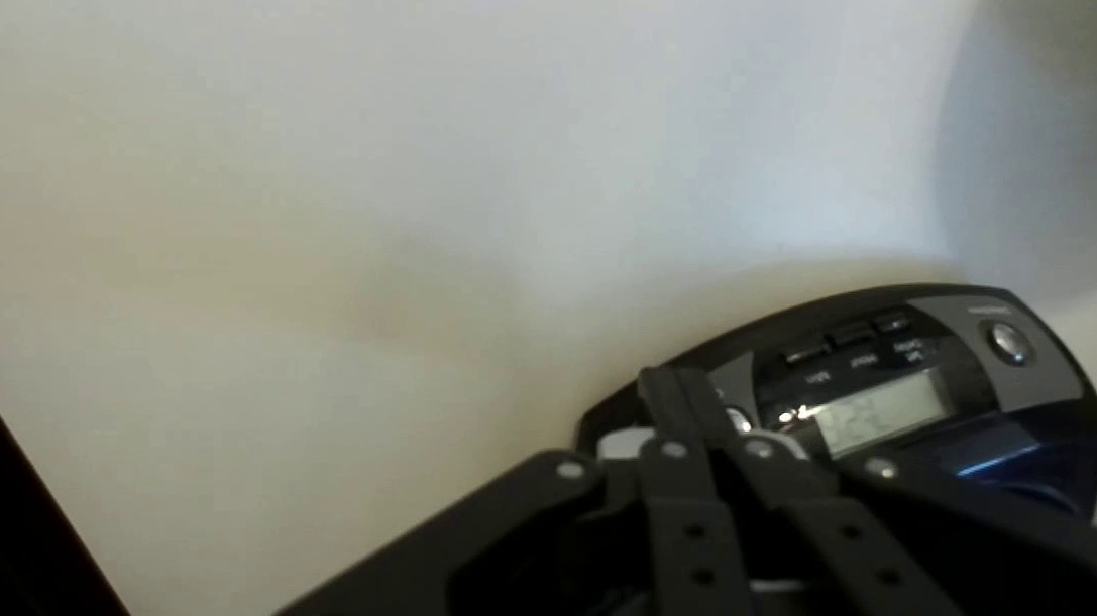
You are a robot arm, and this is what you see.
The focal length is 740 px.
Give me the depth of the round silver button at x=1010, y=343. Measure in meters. around 0.193 m
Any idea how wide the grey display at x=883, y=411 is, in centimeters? around 1.2 cm
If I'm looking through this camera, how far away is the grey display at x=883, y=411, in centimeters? around 18.1 cm
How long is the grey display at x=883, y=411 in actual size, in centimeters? around 3.2 cm
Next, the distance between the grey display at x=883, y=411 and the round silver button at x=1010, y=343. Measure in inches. around 1.7 in
